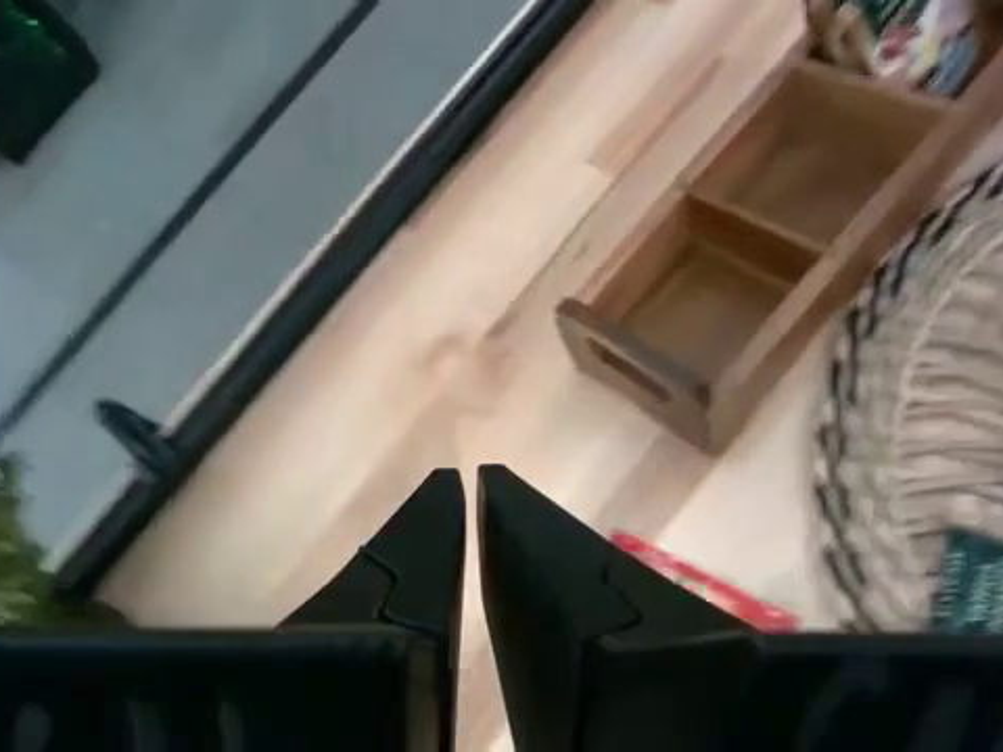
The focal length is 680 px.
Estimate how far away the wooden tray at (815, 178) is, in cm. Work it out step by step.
Physical size ~ 8.4 cm
Edges: (739, 111), (893, 240)
Size in the image = sqrt((893 - 739)**2 + (240 - 111)**2) = 201 px
Distance from the camera = focal length * physical size / size in the image = 680 * 8.4 / 201 = 28.4 cm
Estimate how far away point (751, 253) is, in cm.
29.1
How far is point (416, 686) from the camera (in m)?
0.04
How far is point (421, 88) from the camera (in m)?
1.70
